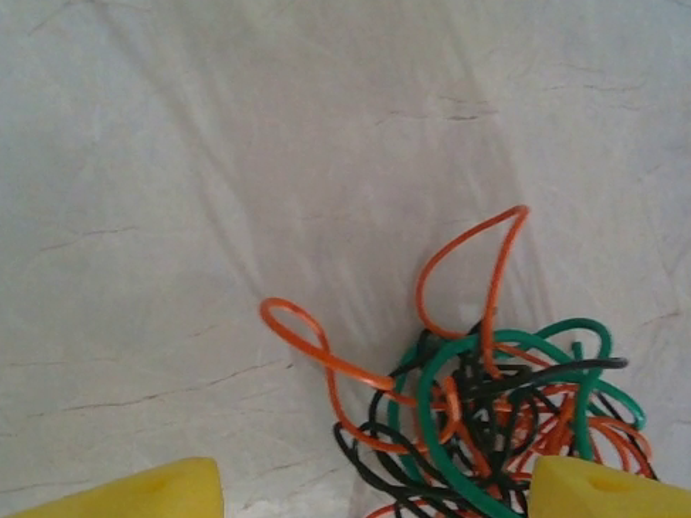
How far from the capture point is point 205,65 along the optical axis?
114mm

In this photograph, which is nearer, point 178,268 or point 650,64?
point 178,268

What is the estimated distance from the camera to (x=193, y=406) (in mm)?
119

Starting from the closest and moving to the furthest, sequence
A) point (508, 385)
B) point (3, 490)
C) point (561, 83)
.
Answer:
point (3, 490) < point (508, 385) < point (561, 83)

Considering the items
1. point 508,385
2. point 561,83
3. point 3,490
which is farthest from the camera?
point 561,83

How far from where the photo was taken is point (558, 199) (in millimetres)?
167

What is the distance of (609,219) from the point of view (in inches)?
7.07

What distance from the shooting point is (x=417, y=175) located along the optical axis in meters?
0.14

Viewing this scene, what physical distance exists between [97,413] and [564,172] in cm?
14.0

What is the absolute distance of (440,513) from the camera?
0.436 feet

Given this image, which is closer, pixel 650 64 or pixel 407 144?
pixel 407 144

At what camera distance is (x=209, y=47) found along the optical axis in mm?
114

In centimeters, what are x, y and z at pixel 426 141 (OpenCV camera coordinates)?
(2.1, -3.0, 14.1)

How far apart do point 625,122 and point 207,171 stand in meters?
0.14

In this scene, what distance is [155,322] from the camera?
11.4 centimetres

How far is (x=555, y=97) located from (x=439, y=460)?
0.358 feet

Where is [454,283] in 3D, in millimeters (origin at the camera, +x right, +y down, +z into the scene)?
(30, 7, 151)

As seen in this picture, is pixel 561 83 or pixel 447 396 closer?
pixel 447 396

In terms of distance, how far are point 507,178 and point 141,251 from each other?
0.10 meters

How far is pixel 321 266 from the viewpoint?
0.428ft

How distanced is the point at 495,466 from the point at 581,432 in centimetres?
2.2

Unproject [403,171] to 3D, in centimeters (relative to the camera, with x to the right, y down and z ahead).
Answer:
(1.5, -2.2, 13.9)

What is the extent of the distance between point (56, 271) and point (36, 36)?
0.136ft
